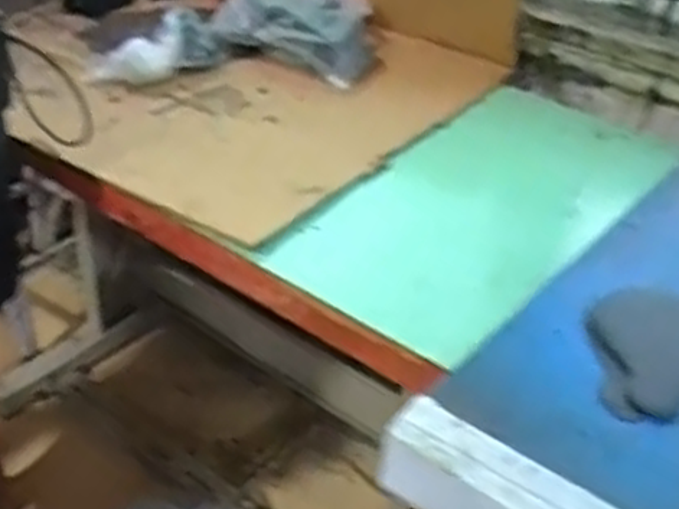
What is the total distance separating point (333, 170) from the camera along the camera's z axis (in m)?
1.131

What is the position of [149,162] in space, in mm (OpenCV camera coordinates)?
(-225, -109, 1141)

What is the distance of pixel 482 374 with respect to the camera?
1.970 feet

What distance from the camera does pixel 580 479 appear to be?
1.763ft

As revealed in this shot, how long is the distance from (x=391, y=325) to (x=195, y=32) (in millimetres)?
521

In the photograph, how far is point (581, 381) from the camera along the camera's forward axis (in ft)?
1.974

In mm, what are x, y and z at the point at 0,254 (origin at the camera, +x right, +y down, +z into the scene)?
(-421, 0, 1189)

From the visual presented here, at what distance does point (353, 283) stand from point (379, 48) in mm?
467

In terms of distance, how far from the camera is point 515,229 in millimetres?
1136

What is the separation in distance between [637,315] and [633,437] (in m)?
0.106

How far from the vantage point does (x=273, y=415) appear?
1837 millimetres

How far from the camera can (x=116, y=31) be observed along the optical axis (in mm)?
1396

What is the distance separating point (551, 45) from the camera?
1317mm

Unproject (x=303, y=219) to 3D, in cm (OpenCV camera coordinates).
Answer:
(-4.0, -3.8, 106.7)

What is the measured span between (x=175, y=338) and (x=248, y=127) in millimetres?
784

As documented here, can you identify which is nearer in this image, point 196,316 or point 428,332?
point 428,332

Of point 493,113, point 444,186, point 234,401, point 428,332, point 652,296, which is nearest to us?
point 652,296

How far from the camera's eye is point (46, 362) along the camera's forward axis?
1825 millimetres

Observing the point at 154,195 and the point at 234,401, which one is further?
the point at 234,401

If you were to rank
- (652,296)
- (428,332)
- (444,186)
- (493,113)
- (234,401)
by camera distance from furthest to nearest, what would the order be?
(234,401), (493,113), (444,186), (428,332), (652,296)

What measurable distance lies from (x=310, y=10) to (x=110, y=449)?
87.1 cm

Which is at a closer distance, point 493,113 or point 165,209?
point 165,209

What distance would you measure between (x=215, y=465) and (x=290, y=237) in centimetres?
82.9
